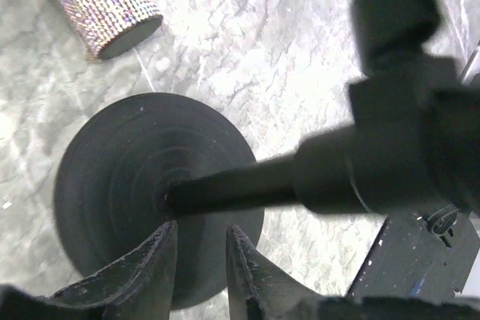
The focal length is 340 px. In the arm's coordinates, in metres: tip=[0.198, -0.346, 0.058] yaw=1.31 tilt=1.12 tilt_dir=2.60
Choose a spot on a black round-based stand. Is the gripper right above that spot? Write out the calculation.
Black round-based stand: pixel (158, 140)
Spot straight below the gripper: (201, 230)
Offset right in the image ≈ -0.012 m
Offset up in the image ≈ 0.045 m
Image right, in the arm's axes = (cos(yaw), sin(yaw)) = (cos(1.31), sin(1.31)) = (0.258, 0.966)
Image up, in the arm's axes = (-sin(yaw), cos(yaw)) = (-0.966, 0.258)
Move = offset right × image right + offset up × image up = -0.012 × (0.258, 0.966) + 0.045 × (-0.966, 0.258) = (-0.047, 0.000) m
Goal = tip + move = (0.198, -0.346) + (-0.047, 0.000) = (0.151, -0.346) m
Distance to move = √((-0.047)² + 0.000²) = 0.047 m
Lined up (within 0.02 m)? 0.047 ≥ 0.02, so no
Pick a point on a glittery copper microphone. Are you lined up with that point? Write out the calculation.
Glittery copper microphone: pixel (114, 23)
Spot straight below the gripper: (201, 230)
Offset right in the image ≈ -0.041 m
Offset up in the image ≈ 0.091 m
Image right, in the arm's axes = (cos(yaw), sin(yaw)) = (cos(1.31), sin(1.31)) = (0.258, 0.966)
Image up, in the arm's axes = (-sin(yaw), cos(yaw)) = (-0.966, 0.258)
Move = offset right × image right + offset up × image up = -0.041 × (0.258, 0.966) + 0.091 × (-0.966, 0.258) = (-0.098, -0.016) m
Goal = tip + move = (0.198, -0.346) + (-0.098, -0.016) = (0.100, -0.362) m
Distance to move = √((-0.098)² + (-0.016)²) = 0.099 m
Lined up (within 0.02 m)? 0.099 ≥ 0.02, so no
